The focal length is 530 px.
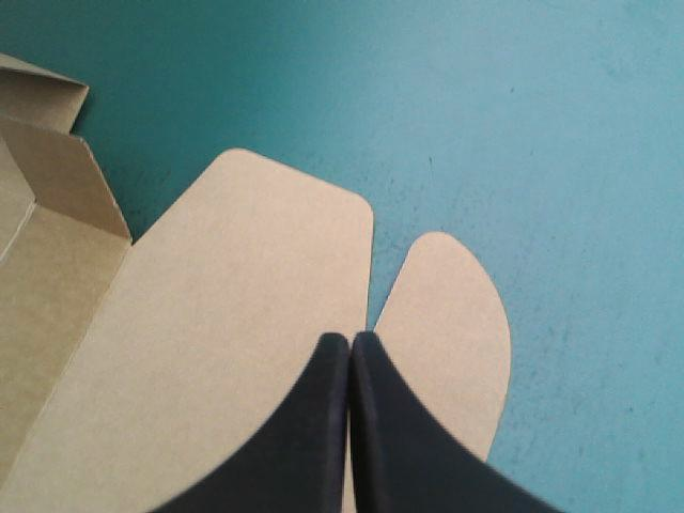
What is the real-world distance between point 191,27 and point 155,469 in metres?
0.347

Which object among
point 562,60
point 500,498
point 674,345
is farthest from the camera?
point 562,60

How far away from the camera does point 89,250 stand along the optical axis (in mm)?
399

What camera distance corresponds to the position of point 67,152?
1.110ft

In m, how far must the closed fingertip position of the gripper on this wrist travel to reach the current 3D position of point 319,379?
0.028

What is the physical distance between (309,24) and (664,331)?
1.171ft

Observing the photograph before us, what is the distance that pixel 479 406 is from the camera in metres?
0.357

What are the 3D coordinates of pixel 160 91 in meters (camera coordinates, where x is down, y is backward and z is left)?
(-0.116, -0.438, 0.148)

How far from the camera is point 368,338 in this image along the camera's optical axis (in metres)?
0.112

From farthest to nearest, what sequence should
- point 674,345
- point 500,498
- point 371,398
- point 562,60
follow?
point 562,60
point 674,345
point 371,398
point 500,498

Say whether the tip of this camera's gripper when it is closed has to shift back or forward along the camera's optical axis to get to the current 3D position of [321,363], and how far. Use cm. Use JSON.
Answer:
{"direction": "back", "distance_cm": 2.1}

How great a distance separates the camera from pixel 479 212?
1.292 feet

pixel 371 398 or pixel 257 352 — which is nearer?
pixel 371 398

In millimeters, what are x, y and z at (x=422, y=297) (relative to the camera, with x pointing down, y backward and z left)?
(47, -378, -59)

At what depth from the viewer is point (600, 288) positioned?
0.374 metres

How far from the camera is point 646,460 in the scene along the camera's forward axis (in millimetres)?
343

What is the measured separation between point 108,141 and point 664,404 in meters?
0.448

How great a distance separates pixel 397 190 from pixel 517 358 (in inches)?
5.78

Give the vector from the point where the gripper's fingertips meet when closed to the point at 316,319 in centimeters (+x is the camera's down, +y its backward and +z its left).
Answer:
(3.1, -25.7, 1.9)

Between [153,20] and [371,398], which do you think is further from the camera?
[153,20]

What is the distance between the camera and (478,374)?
1.188ft

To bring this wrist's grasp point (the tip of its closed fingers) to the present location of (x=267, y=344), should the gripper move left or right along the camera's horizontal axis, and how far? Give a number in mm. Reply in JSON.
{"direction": "left", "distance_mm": 54}

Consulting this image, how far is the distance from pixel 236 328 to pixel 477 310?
17.2 cm

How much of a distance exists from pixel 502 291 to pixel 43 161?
1.081 feet

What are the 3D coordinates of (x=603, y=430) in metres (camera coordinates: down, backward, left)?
(0.130, -0.349, -0.172)

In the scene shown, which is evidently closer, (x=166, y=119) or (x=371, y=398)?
(x=371, y=398)

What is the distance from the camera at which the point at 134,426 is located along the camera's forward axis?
1.188ft
